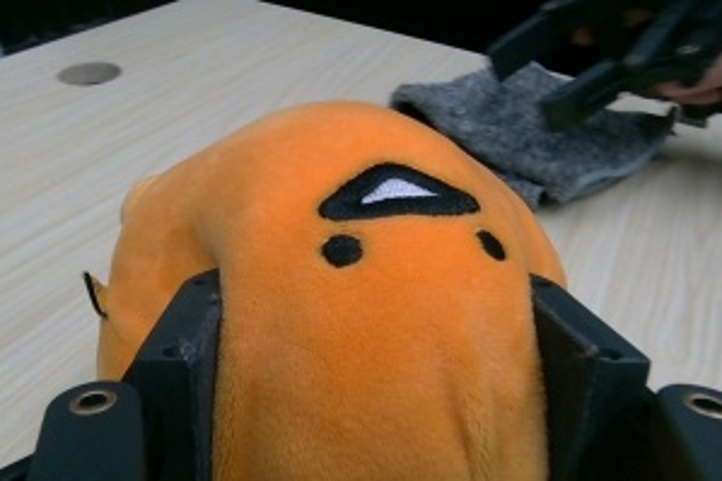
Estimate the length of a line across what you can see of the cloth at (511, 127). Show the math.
Actual size ≈ 15.2 cm
Edge pixels: (402, 86), (630, 172)
Size in pixels = √((630 − 402)² + (172 − 86)²) = 244 px
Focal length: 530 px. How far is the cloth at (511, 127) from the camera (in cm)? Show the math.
Distance from the camera = focal length × actual size ÷ size in pixels = 530 × 15.2 ÷ 244 = 33.0 cm
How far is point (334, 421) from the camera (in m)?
0.072
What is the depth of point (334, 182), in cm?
8.9
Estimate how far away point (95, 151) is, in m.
0.340
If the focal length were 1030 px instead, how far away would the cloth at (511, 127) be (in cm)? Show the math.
Distance from the camera = focal length × actual size ÷ size in pixels = 1030 × 15.2 ÷ 244 = 64.2 cm
